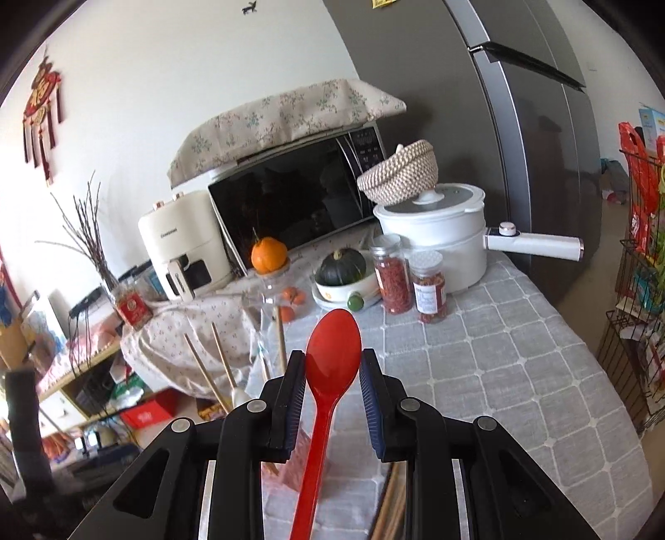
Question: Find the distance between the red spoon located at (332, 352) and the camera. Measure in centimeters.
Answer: That's 11.4 cm.

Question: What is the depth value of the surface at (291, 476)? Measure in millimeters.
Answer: Around 201 mm.

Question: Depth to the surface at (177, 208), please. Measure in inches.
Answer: The surface at (177, 208) sits about 21.5 in away.

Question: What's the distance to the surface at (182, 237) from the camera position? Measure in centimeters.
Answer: It's 57.4 cm away.

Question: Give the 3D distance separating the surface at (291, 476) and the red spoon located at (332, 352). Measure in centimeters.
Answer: 18.0 cm

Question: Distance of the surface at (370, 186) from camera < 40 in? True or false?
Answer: True

